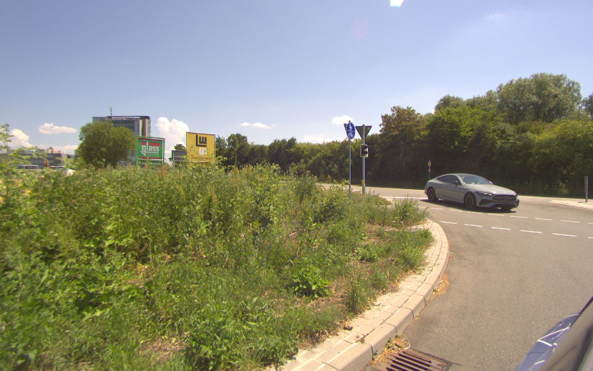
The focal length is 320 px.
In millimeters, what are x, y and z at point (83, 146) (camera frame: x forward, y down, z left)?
(41383, -4952, 27772)

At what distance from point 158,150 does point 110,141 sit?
2568cm

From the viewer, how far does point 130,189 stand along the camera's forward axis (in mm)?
5467

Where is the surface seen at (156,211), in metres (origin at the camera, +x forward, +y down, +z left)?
(5.20, 0.40, 2.28)

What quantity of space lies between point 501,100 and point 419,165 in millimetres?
13966

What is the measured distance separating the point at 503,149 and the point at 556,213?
88.2 ft

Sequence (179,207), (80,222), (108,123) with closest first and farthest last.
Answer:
(80,222)
(179,207)
(108,123)

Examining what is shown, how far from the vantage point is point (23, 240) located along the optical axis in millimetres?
3831

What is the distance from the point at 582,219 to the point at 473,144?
29298 mm

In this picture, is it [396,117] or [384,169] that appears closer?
[396,117]

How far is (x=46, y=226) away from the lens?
414 centimetres

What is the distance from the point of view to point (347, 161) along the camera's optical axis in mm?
50111

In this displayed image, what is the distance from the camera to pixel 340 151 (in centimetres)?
5352

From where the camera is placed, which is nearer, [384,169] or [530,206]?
[530,206]

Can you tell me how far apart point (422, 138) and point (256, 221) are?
1543 inches

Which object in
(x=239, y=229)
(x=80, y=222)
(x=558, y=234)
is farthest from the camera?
(x=558, y=234)

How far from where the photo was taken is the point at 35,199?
413 centimetres

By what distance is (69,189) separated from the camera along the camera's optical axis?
4.71 metres

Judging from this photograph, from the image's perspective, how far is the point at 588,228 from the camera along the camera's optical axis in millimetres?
9297

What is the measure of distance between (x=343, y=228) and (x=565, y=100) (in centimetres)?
4854

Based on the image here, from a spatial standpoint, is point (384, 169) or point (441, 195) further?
point (384, 169)

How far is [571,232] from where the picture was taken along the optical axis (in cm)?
871

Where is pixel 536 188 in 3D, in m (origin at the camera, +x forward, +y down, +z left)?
(32.89, 0.22, -23.92)
